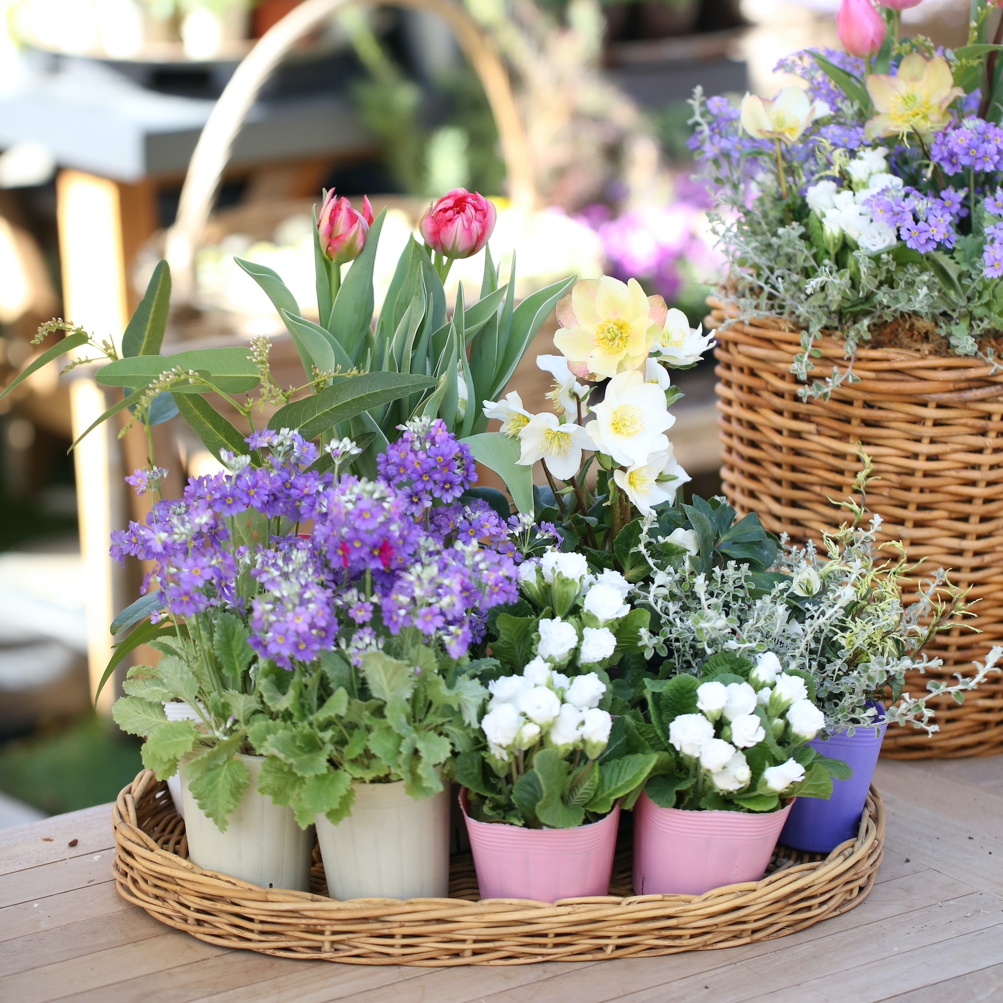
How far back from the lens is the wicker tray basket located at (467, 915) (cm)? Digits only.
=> 109.9
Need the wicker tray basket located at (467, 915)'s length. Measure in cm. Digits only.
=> 45.9
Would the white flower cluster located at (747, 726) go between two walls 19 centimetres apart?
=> yes
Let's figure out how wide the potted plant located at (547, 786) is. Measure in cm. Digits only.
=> 14.5
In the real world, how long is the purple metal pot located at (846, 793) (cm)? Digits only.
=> 10.8
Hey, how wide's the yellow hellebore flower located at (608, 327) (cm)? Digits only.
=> 7.4
